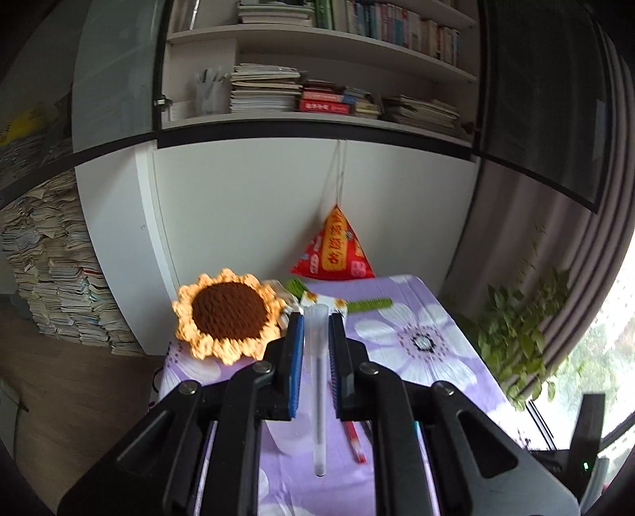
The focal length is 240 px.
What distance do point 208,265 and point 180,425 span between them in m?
0.72

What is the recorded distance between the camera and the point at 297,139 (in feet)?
1.87

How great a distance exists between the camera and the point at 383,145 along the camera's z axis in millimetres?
625

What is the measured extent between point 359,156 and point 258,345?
0.54m

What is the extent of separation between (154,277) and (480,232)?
3.841 ft

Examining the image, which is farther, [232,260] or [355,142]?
[232,260]

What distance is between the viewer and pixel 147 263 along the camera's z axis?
1.892 feet

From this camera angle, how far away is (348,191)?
2.229 ft

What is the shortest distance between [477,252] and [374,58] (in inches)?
33.23

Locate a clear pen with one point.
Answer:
(318, 381)

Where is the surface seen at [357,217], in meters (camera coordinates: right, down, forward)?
(0.117, -0.128, 0.730)

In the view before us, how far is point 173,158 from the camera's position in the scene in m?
0.51

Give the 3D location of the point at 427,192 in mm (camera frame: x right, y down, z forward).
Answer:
(363, -223, 740)

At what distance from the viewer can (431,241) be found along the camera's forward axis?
0.86 meters

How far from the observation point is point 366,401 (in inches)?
2.70

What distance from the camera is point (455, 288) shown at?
3.237 ft

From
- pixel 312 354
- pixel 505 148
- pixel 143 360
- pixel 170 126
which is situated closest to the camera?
pixel 312 354

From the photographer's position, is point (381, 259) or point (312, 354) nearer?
point (312, 354)
